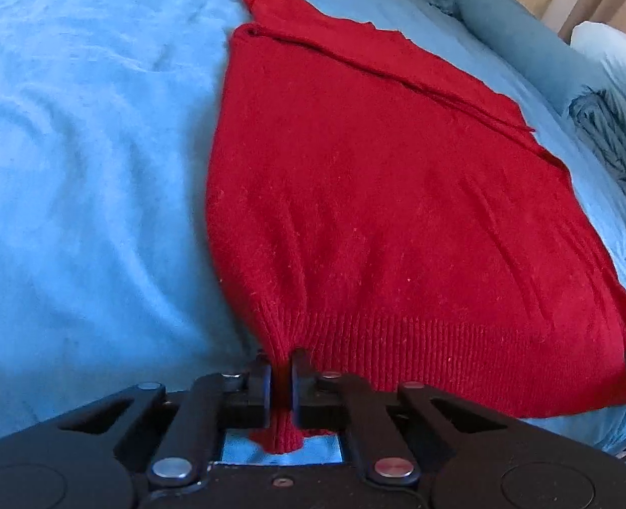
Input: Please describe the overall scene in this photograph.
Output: A black two-fingered gripper is pinching the ribbed edge of a red knitted garment. The garment is spread out over a blue fabric surface that resembles a bed. Further blue bedding and something pale are visible toward the upper right.
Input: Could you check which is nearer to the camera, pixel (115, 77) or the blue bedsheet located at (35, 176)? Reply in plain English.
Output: It's the blue bedsheet located at (35, 176).
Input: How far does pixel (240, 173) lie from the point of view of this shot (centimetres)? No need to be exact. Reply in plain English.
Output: It's 19 centimetres away.
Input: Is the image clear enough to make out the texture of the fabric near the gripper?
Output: Yes, the image is clear enough there for the ribbed texture of the fabric to be visible.
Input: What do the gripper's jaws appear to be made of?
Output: Black plastic or metal
